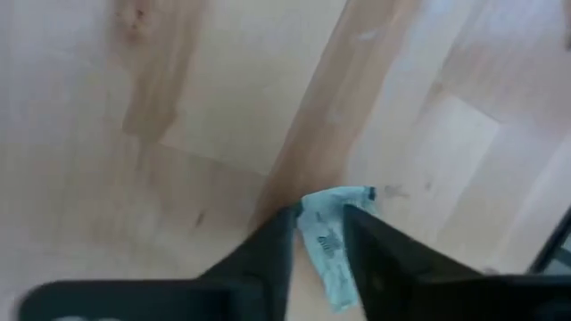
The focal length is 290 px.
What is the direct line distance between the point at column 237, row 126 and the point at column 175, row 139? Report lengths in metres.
The distance is about 0.017 metres.
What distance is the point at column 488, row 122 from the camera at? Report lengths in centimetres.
Looks like 11.3 centimetres.
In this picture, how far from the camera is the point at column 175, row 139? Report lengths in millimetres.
78 millimetres, roughly.
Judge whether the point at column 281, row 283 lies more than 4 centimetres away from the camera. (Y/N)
Y.
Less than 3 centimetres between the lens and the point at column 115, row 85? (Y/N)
N.
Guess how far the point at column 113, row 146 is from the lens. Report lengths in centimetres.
Somewhere near 7.4 centimetres.
